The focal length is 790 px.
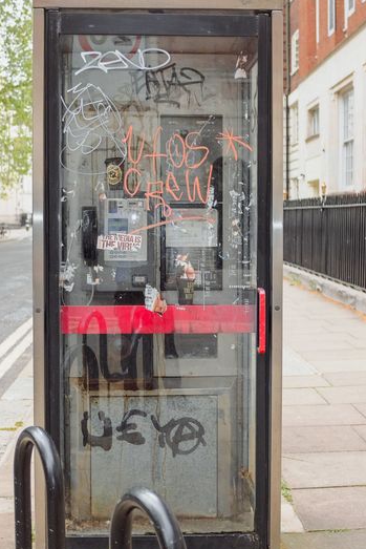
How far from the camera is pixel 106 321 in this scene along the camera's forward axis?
3626mm

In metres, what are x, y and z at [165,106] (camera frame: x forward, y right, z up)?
(3.79, -0.09, 0.81)

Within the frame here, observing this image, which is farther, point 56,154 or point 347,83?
point 347,83

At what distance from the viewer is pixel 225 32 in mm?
3421

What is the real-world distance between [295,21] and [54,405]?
3104cm

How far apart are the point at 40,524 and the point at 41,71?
2000mm

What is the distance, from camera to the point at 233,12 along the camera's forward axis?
3.42 m

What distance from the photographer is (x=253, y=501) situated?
3790mm

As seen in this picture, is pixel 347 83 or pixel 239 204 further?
pixel 347 83

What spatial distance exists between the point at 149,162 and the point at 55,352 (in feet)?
3.31

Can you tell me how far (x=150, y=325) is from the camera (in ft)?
12.0

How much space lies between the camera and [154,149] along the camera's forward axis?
3767 millimetres

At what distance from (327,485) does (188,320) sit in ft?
6.21

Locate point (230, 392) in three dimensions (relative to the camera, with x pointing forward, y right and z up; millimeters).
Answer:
(3838, 229, -571)

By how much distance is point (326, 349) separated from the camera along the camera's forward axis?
9838mm

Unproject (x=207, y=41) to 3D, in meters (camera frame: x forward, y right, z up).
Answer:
(3.68, 0.11, 1.09)

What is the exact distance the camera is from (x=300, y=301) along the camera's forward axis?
15292mm

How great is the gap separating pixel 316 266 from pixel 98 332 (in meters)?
14.7

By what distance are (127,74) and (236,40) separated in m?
0.53

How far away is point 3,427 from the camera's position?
643 cm
